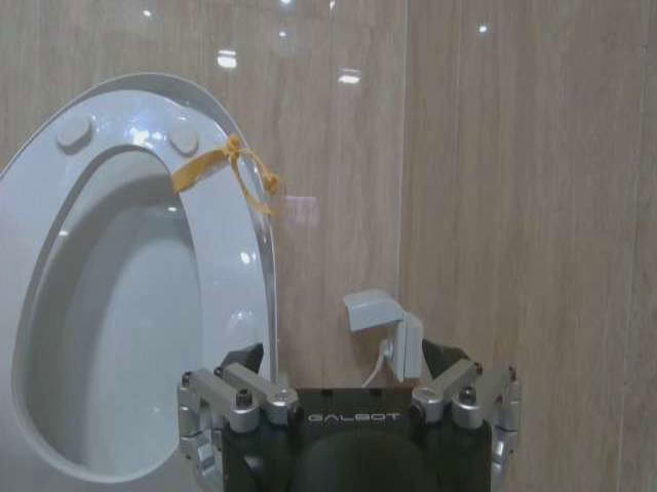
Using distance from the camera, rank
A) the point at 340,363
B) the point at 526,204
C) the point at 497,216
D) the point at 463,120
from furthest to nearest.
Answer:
the point at 340,363 > the point at 463,120 > the point at 497,216 > the point at 526,204

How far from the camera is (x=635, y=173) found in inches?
11.97

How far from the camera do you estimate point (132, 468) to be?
422mm

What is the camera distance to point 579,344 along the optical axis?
35.6 cm

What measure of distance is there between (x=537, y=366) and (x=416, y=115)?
534mm

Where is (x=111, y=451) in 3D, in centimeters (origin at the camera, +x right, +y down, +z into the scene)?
(-28.7, 19.7, 42.5)

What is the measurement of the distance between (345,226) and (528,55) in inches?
17.05

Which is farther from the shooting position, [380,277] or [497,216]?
[380,277]

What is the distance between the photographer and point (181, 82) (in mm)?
501

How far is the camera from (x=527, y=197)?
0.444 metres

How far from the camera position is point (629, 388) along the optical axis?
0.302 metres

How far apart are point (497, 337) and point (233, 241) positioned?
394mm

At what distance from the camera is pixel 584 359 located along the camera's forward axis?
0.348 metres

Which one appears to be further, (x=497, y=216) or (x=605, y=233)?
(x=497, y=216)

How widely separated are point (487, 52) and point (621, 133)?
11.02 inches

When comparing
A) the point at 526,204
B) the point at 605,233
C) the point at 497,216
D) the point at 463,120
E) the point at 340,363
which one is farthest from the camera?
the point at 340,363

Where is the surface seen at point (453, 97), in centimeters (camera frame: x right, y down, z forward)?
(24.1, -22.7, 65.4)

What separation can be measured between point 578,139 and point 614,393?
20.3 cm

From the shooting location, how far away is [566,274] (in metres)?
0.377

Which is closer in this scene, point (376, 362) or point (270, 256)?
point (270, 256)

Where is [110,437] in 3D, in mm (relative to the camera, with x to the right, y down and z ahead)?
(-293, 186, 432)

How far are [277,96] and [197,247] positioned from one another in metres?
0.452

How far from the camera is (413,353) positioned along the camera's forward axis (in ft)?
2.164
